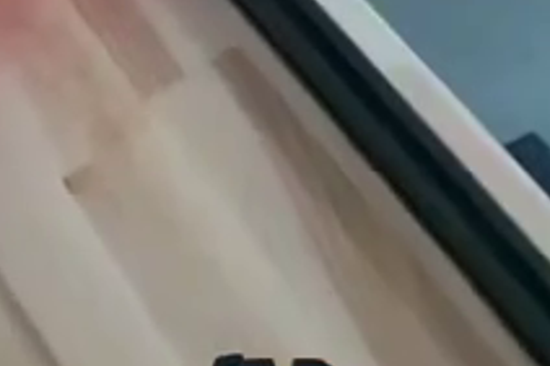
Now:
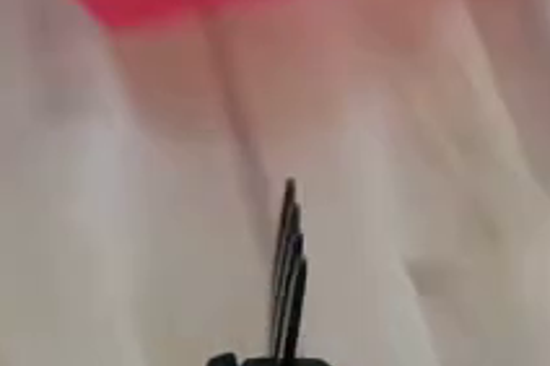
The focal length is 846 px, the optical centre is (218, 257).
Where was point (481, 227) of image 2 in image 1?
[106, 133]
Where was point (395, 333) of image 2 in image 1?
[65, 230]
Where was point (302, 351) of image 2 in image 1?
out of view
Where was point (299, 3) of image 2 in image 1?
out of view
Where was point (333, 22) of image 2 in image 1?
out of view
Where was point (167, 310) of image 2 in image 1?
out of view
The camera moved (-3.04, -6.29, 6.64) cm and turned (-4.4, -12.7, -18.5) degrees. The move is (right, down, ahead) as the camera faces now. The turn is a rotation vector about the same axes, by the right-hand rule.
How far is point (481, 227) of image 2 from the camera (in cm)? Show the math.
In image 1: (106, 133)
Lens distortion: small
Corrected for the turn = (106, 133) rotated by (4.4, 12.7, 18.5) degrees = (347, 67)
Shift in y = 67 - 227 = -160 px
Pixels from centre = 67 - 257 = -190 px
Depth = (focal length × move down - pixels from centre × move ahead) / shift = (846 × (-6.29) - (-190) × 6.64) / (-160) = (-5321.34 - (-1261.6)) / (-160) = -4059.74 / (-160) = 25.4 cm
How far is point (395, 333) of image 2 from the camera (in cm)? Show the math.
In image 1: (65, 230)
Lens distortion: small
Corrected for the turn = (65, 230) rotated by (4.4, 12.7, 18.5) degrees = (277, 149)
Shift in y = 149 - 333 = -184 px
Pixels from centre = 149 - 257 = -108 px
Depth = (focal length × move down - pixels from centre × move ahead) / shift = (846 × (-6.29) - (-108) × 6.64) / (-184) = (-5321.34 - (-717.12)) / (-184) = -4604.22 / (-184) = 25.0 cm
